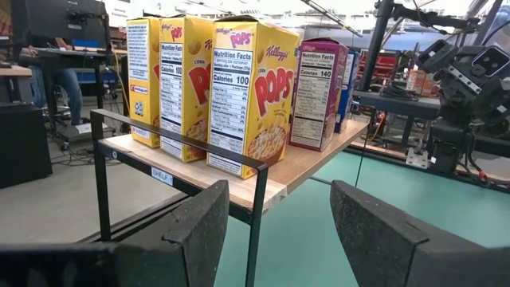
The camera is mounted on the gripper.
### Robot, is the pink Raisin Bran box at (323, 59) under 40 centimeters from your finger tips?
yes

### I'm trying to aim at the yellow box at (142, 29) — tell me the sideways and up/down shift. In centimeters, please. Reply in plain English.
Needs 11.8 centimeters to the left and 7.7 centimeters up to point at the yellow box at (142, 29).

### From the tips of the fingers, how far forward along the approach axis is the yellow box at (142, 29) (centimeters)? Tell me briefly.
Approximately 16.5 centimeters.

